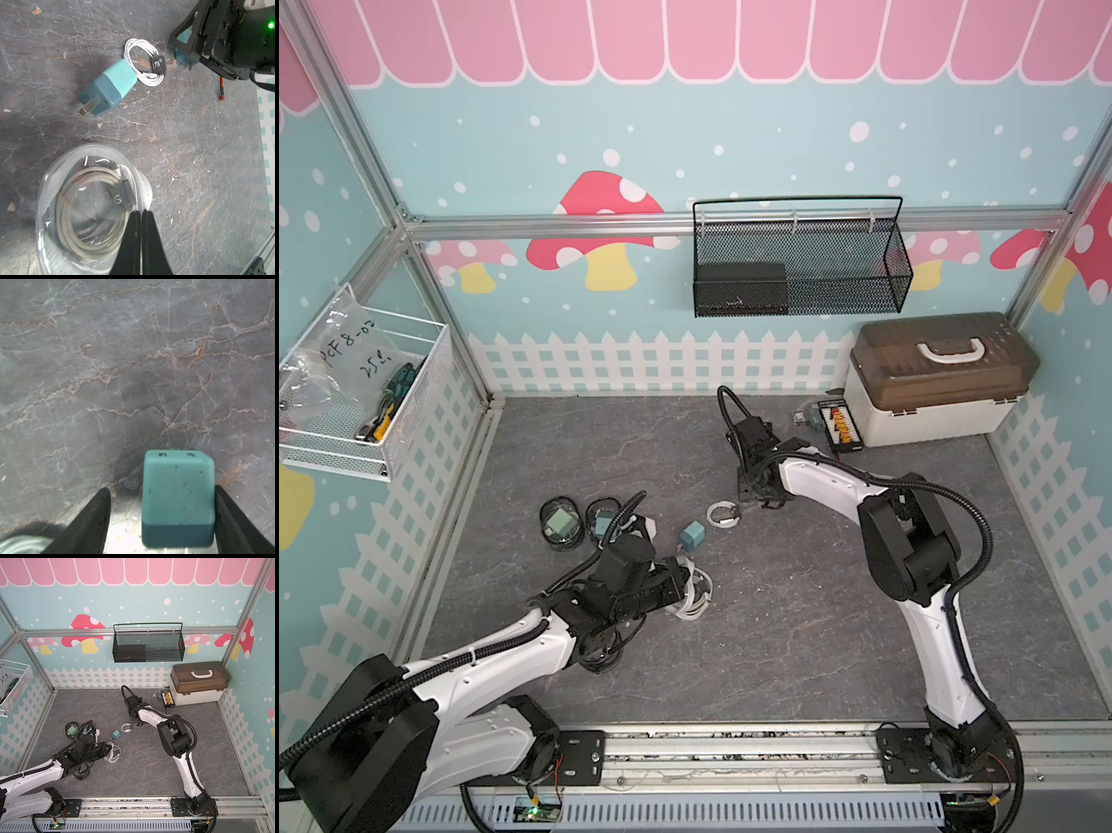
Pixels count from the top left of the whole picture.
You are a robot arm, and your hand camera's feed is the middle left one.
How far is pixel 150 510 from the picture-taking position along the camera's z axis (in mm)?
79

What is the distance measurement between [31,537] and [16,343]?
0.12 m

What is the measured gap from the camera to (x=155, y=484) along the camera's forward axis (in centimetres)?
8.0

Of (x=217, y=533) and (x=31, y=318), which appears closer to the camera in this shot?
(x=217, y=533)

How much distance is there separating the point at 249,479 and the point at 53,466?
139 millimetres

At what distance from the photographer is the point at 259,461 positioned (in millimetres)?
102

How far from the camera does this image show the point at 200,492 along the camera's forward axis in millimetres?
77

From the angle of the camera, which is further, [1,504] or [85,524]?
[1,504]

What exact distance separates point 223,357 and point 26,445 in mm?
150

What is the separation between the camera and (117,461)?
111 millimetres

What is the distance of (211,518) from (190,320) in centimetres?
11.8

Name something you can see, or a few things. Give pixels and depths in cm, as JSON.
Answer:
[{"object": "teal cube charger", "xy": [177, 493], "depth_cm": 7.8}]

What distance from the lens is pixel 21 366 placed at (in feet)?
0.38

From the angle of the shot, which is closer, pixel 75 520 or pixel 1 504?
pixel 75 520

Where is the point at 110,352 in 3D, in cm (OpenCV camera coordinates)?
(-1.8, -4.2, 11.1)

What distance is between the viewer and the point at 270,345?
0.10m

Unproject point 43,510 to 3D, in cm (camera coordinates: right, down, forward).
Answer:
(-6.3, 6.0, 11.6)

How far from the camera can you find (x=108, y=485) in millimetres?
112
